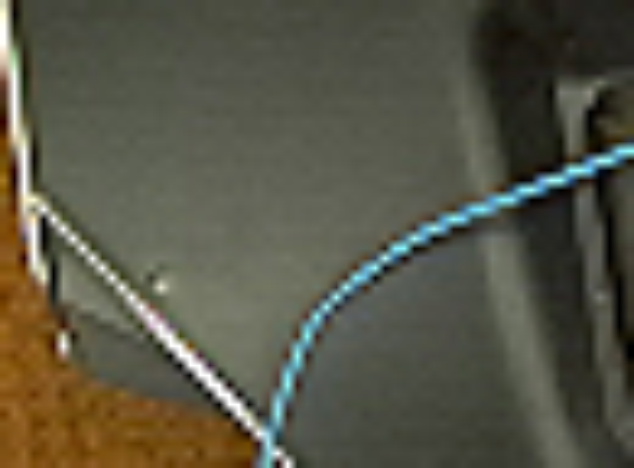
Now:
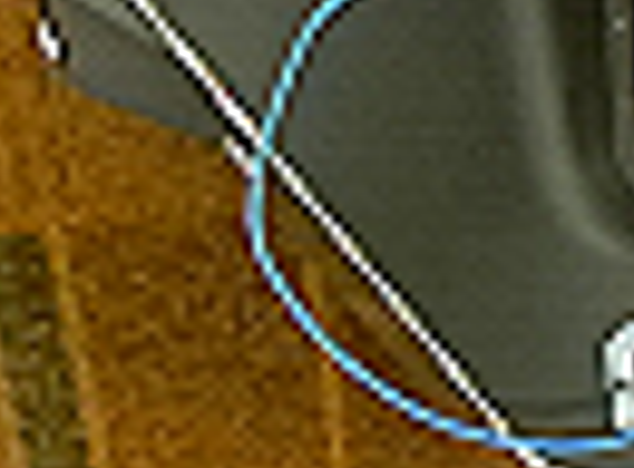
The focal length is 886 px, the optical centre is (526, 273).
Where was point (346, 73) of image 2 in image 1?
[347, 368]
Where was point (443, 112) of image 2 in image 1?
[440, 395]
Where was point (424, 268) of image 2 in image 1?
out of view
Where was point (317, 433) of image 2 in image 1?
out of view
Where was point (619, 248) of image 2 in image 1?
out of view
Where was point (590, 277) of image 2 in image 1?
out of view
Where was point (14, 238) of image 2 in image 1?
out of view
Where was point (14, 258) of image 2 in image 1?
out of view
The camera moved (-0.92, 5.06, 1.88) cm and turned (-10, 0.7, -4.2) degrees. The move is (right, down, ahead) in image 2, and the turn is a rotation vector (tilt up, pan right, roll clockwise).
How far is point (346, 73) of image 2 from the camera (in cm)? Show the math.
In image 1: (347, 368)
Lens distortion: small
Without the rotation = (347, 368) rotated by (10, -0.7, 4.2) degrees = (335, 199)
Shift in y = 199 - 73 = 126 px
Pixels from centre = 199 - 273 = -74 px
Depth = (focal length * move down - pixels from centre * move ahead) / shift = (886 * 5.06 - (-74) * 1.88) / 126 = (4483.16 - (-139.12)) / 126 = 4622.28 / 126 = 36.7 cm
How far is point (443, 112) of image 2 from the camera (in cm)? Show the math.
In image 1: (440, 395)
Lens distortion: small
Without the rotation = (440, 395) rotated by (10, -0.7, 4.2) degrees = (427, 233)
Shift in y = 233 - 112 = 121 px
Pixels from centre = 233 - 273 = -40 px
Depth = (focal length * move down - pixels from centre * move ahead) / shift = (886 * 5.06 - (-40) * 1.88) / 121 = (4483.16 - (-75.2)) / 121 = 4558.36 / 121 = 37.7 cm
